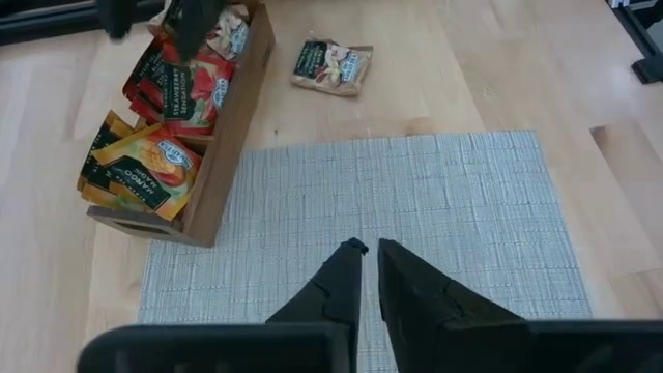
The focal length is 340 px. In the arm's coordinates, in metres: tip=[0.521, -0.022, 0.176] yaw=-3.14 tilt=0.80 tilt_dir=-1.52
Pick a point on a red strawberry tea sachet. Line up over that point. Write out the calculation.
Red strawberry tea sachet: pixel (197, 83)
Spot straight below the gripper: (359, 308)
Gap right in the image ≈ -0.133 m
Gap up in the image ≈ 0.173 m
Image right, in the arm's axes = (cos(yaw), sin(yaw)) = (cos(-3.14), sin(-3.14)) = (-1.000, -0.002)
Image up, in the arm's axes = (-sin(yaw), cos(yaw)) = (0.002, -1.000)
Move = gap right × image right + gap up × image up = -0.133 × (-1.000, -0.002) + 0.173 × (0.002, -1.000) = (0.133, -0.173) m
Target = tip + move = (0.521, -0.022) + (0.133, -0.173) = (0.654, -0.195) m
Distance to move = √(0.133² + (-0.173)²) = 0.218 m
Lined up before moving (within 0.02 m)? 0.218 ≥ 0.02, so no
